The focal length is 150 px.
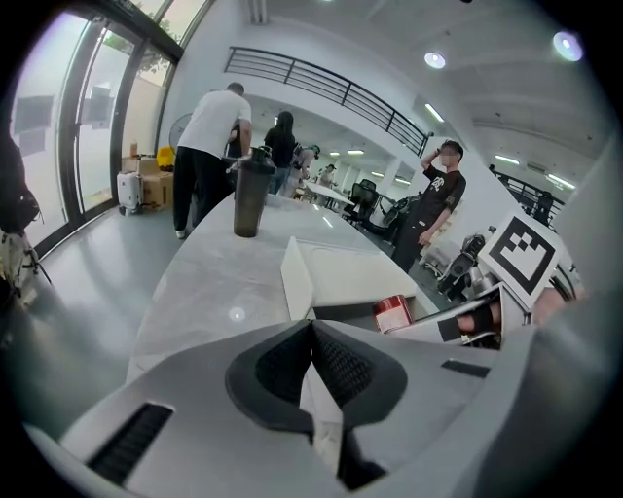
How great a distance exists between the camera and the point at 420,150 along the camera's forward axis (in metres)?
3.772

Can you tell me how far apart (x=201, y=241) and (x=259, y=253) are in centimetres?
13.8

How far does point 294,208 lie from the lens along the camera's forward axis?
753 millimetres

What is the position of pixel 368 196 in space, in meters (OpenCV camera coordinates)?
(1.150, -1.027, 2.699)

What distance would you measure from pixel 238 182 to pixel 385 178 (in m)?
5.156

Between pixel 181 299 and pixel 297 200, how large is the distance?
874 mm

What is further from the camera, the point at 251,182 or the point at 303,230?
the point at 303,230

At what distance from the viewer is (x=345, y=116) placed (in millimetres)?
3018

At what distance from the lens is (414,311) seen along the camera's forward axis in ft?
0.835

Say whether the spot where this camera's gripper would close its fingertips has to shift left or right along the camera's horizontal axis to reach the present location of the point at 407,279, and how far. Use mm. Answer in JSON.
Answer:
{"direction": "right", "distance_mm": 197}

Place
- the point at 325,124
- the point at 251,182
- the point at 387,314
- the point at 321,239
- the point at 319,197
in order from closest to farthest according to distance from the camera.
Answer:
the point at 387,314 < the point at 251,182 < the point at 321,239 < the point at 319,197 < the point at 325,124

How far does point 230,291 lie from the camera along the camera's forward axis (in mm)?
216

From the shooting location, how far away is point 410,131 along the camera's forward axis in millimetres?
3454

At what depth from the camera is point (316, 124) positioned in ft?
11.898

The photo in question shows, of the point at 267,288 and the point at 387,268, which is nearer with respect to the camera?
the point at 267,288

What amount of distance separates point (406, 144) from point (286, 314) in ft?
19.206

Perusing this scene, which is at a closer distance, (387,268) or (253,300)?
(253,300)

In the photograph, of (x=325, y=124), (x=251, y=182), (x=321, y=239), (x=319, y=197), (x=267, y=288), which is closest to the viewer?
(x=267, y=288)

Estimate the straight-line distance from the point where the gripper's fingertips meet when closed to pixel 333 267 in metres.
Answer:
0.135

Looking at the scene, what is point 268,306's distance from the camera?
21.9 cm

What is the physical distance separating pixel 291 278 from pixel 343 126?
455.0 centimetres

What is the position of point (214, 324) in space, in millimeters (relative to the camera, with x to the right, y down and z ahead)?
(-126, 100, 163)

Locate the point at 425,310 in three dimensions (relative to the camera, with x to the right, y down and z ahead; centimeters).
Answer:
(23.3, 12.5, 23.9)

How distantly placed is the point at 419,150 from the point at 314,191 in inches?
195.85

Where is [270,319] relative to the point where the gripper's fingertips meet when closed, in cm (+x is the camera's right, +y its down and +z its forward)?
(-6.7, 5.1, 9.1)

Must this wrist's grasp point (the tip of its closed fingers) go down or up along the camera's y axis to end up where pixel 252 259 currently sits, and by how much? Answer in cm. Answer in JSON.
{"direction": "up", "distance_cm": 3.1}

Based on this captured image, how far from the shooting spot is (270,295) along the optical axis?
24.0cm
